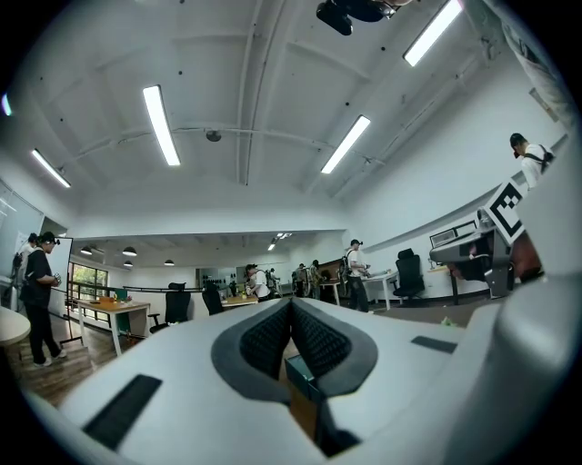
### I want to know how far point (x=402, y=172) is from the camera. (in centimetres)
225.0 cm.

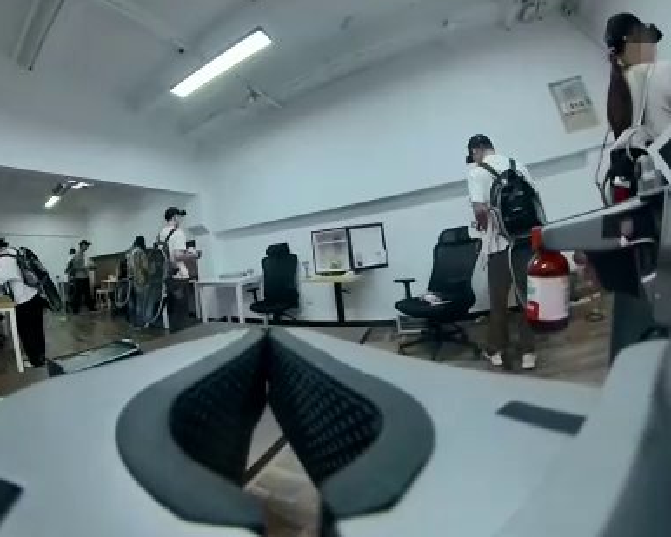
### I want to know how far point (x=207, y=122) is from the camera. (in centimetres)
310.3 cm.

